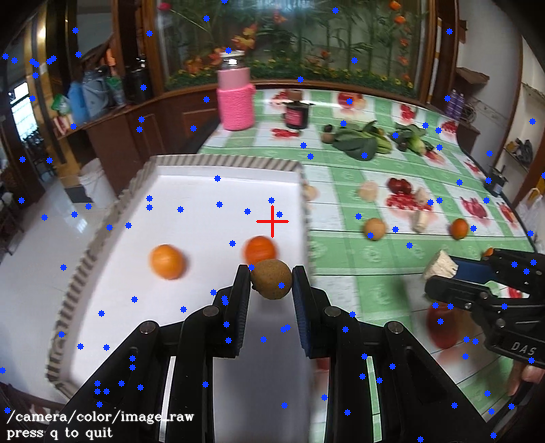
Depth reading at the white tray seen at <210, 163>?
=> about 281mm
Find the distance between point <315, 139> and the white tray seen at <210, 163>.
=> about 235mm
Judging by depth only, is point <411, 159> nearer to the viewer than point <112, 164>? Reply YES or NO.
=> YES
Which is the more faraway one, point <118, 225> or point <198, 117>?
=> point <198, 117>
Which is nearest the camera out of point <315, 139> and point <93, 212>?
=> point <315, 139>
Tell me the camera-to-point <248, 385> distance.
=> about 125mm
